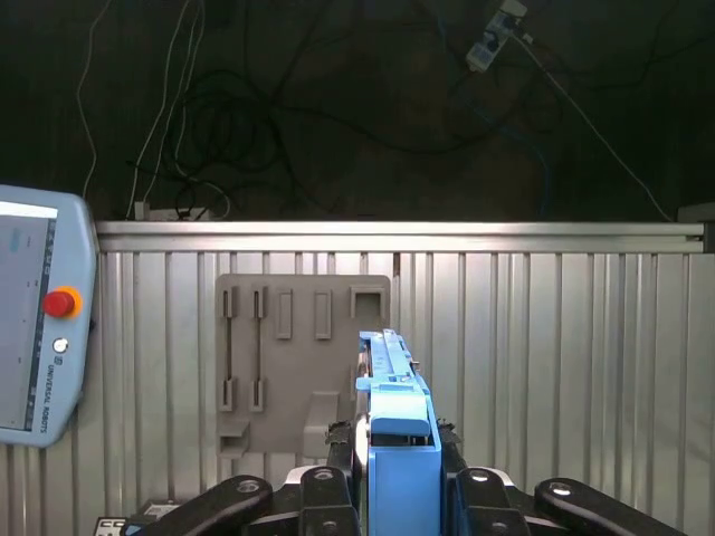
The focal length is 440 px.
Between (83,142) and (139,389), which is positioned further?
(83,142)

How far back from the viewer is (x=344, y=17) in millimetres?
1341

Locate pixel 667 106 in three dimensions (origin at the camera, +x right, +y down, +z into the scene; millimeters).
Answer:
(973, -524, 1370)

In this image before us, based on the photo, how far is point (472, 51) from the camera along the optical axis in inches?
53.12

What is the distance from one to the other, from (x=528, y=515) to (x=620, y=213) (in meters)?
1.52

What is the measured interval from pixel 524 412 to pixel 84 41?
1623 mm

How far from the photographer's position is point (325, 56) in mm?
1349

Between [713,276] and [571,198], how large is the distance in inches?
35.18

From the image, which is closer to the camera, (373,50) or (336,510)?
(336,510)

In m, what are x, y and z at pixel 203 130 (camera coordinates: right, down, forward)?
(-0.477, -0.446, 1.366)

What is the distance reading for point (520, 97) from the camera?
4.461ft

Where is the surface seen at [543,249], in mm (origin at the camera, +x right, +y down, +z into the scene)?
(228, -29, 540)

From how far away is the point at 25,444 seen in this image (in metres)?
0.51

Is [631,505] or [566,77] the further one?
[566,77]

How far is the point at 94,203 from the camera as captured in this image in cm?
137.5

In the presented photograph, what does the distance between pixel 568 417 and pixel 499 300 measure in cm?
16.9

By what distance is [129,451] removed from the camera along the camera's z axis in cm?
54.2

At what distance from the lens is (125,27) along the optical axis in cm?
136.9

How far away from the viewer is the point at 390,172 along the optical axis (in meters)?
1.36

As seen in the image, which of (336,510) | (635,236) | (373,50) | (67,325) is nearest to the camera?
(336,510)

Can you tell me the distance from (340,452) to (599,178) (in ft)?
4.92

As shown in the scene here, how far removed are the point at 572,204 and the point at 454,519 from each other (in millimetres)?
1445

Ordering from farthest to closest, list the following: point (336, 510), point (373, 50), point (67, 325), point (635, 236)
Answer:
point (373, 50), point (635, 236), point (67, 325), point (336, 510)
